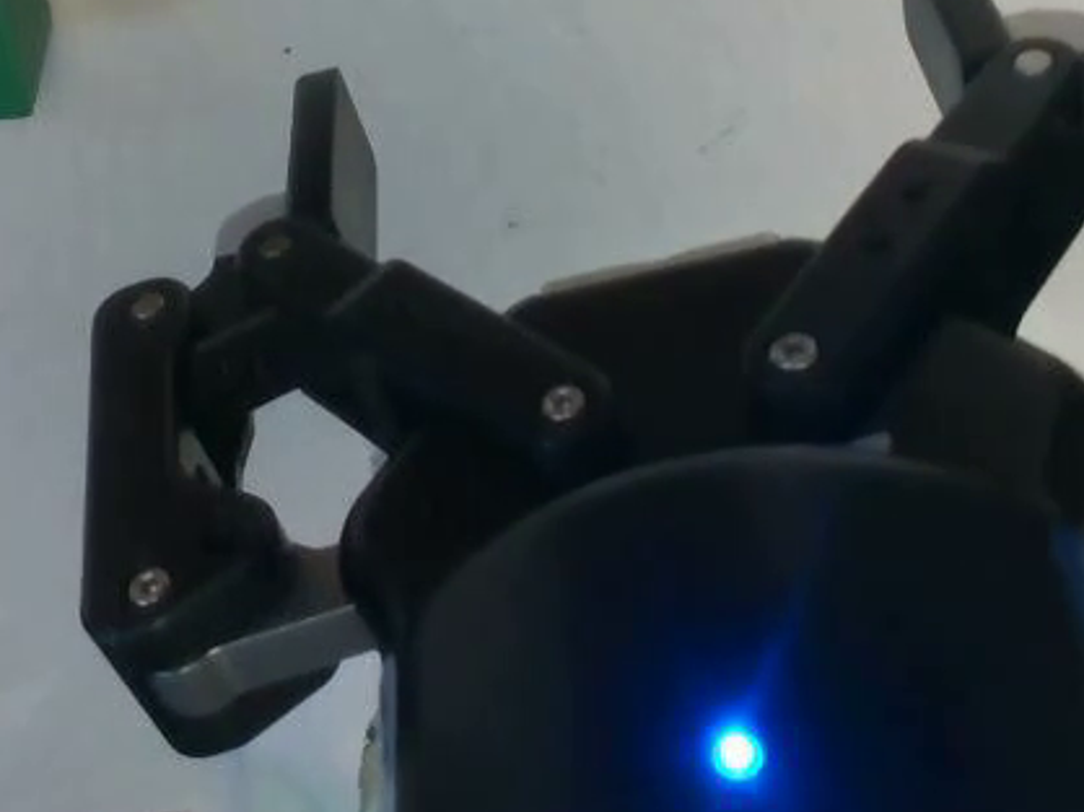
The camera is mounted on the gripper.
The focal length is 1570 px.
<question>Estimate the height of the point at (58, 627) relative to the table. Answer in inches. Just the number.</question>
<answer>0.0</answer>
